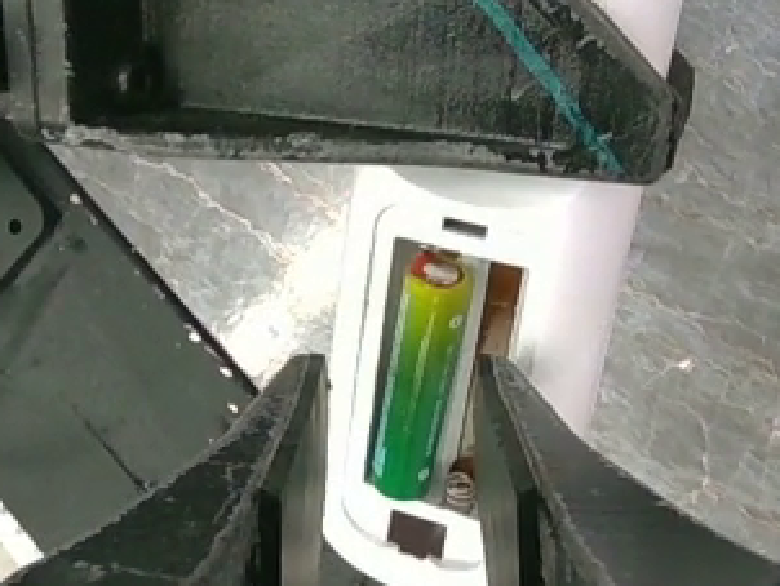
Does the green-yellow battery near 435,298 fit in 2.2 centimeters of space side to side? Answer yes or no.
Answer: Yes
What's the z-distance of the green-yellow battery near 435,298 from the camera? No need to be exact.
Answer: Approximately 6 inches.
